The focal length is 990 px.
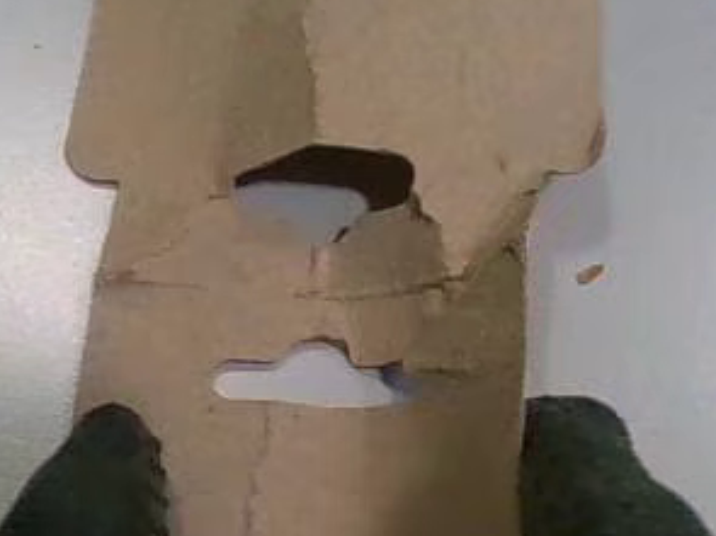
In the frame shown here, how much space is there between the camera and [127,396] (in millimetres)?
103

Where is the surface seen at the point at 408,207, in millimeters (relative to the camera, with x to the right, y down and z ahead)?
(5, -6, 111)

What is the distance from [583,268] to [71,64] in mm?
64

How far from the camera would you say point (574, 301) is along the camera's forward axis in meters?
0.11

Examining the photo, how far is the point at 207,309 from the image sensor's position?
10.6cm

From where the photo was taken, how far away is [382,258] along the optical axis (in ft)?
0.36

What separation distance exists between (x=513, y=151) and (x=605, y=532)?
0.05 m

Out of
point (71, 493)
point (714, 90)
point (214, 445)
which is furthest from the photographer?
point (714, 90)

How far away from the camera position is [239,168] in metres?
0.11

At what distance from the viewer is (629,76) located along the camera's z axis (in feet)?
0.42

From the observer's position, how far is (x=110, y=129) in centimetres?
11.7

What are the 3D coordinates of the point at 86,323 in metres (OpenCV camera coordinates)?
(-0.030, 0.006, 0.108)

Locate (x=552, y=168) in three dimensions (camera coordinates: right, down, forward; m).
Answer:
(0.020, -0.010, 0.111)

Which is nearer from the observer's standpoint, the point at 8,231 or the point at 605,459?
the point at 605,459

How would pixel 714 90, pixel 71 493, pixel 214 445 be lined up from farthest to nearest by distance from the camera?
pixel 714 90, pixel 214 445, pixel 71 493

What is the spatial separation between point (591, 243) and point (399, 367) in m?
0.03

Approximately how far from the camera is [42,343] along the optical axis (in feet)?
0.35

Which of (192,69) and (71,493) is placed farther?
(192,69)

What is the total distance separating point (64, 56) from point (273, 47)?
26 mm

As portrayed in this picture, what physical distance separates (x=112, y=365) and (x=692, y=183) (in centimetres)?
7.0

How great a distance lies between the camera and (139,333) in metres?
0.11

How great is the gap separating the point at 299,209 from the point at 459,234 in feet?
0.06
